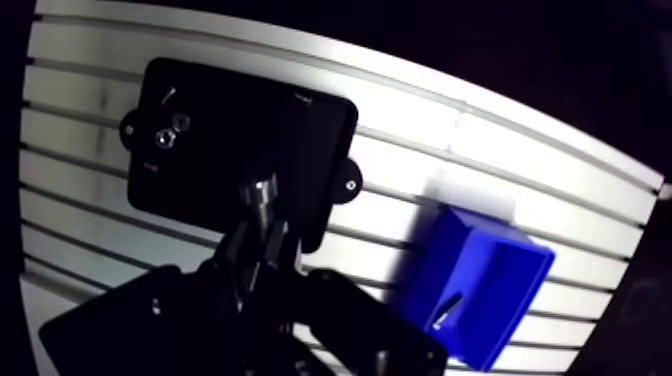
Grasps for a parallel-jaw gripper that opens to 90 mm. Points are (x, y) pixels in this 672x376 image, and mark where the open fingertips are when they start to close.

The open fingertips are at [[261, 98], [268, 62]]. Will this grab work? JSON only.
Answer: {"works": true}

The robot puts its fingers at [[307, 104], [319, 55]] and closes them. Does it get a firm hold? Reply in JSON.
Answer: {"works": false, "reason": "off_balance"}

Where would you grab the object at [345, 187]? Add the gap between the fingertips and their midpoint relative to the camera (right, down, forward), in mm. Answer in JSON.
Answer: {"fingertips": [[253, 92], [260, 63]], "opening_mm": 27, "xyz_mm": [-67, -106, 323]}

